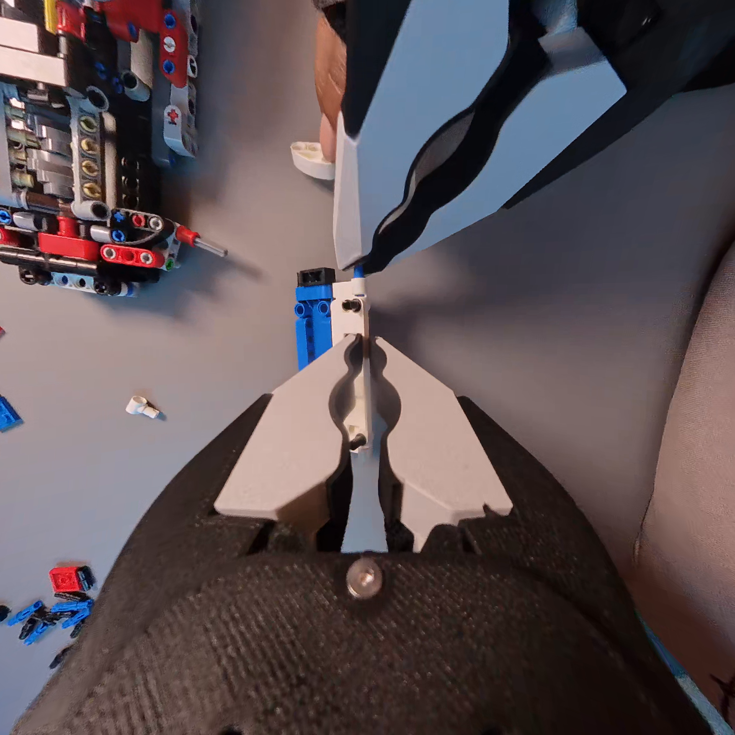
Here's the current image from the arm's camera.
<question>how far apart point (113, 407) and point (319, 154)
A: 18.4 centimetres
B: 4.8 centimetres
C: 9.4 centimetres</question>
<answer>A: 18.4 centimetres</answer>
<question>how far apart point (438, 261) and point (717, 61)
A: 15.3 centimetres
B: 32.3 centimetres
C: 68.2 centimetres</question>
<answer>A: 15.3 centimetres</answer>
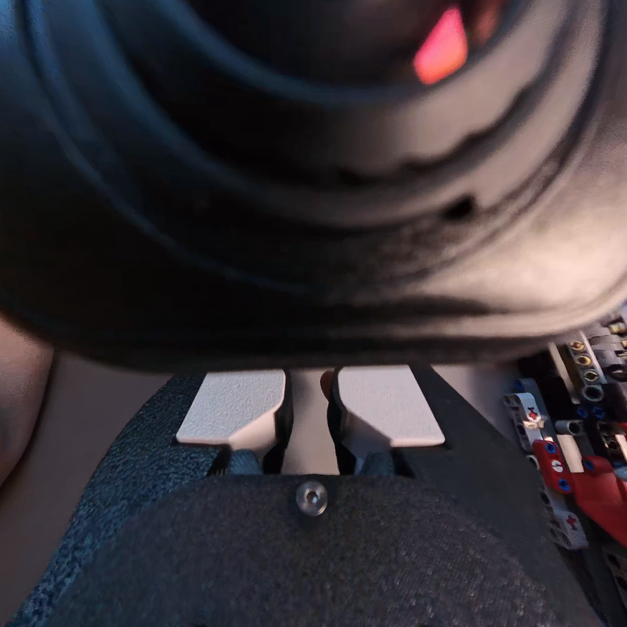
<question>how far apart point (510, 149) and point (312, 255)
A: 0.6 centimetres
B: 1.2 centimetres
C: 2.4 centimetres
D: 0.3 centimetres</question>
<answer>C: 2.4 centimetres</answer>
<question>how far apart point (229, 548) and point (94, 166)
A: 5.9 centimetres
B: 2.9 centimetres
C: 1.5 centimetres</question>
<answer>A: 5.9 centimetres</answer>
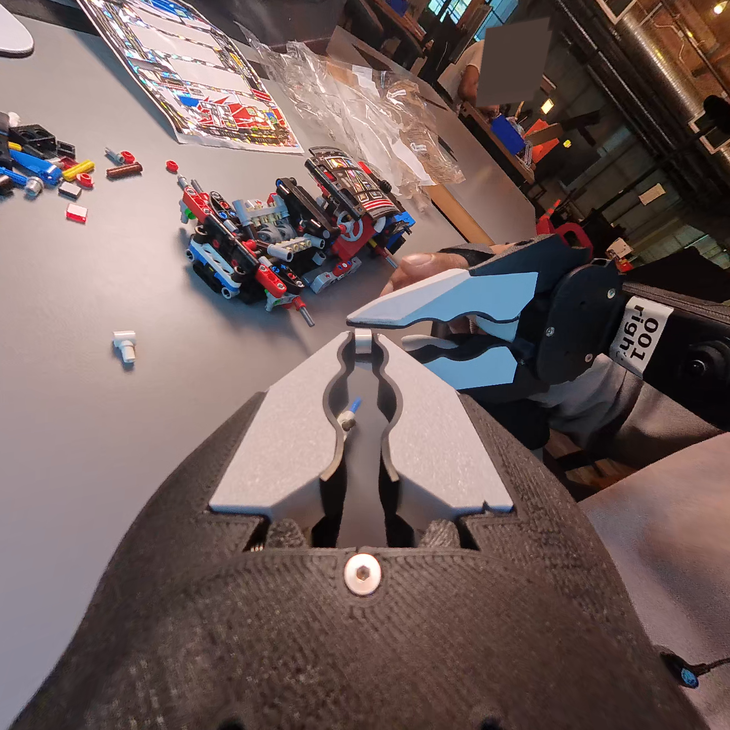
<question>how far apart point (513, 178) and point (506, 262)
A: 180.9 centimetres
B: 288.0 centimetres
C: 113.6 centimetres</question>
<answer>B: 288.0 centimetres</answer>
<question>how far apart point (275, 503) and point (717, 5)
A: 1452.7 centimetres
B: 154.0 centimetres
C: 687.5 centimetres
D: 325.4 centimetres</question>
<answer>C: 687.5 centimetres</answer>
